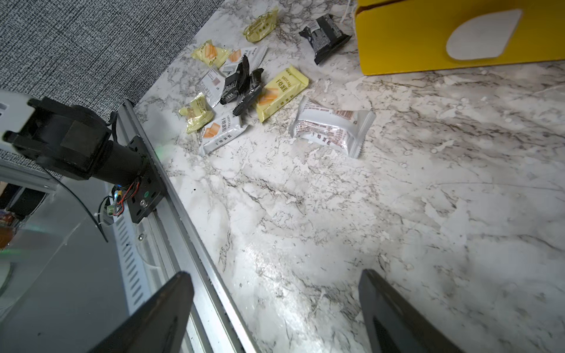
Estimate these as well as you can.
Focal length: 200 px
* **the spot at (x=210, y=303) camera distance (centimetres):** 21.6
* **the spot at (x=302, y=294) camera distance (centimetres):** 18.1
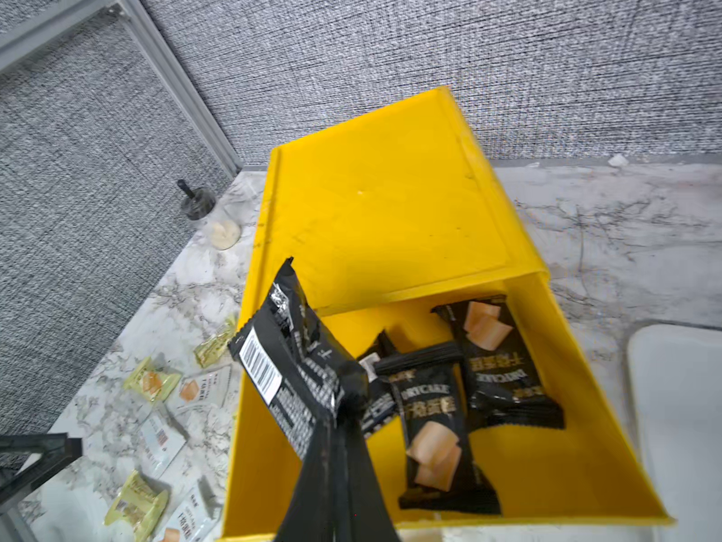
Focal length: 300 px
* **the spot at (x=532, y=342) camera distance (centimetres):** 20.4
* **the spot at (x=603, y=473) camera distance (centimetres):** 15.5
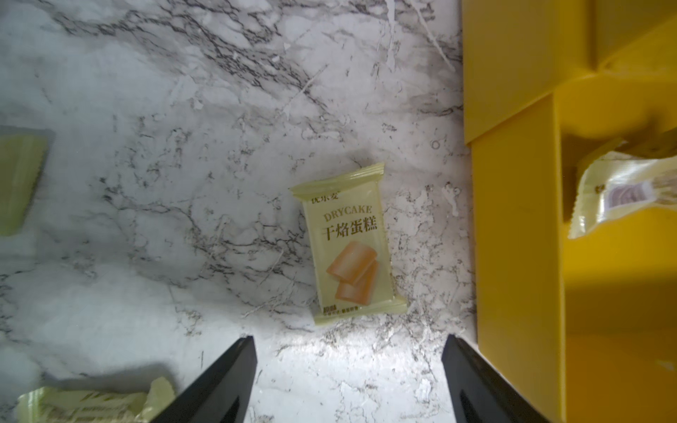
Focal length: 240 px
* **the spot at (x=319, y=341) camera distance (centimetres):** 14.3
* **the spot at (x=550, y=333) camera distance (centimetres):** 9.4
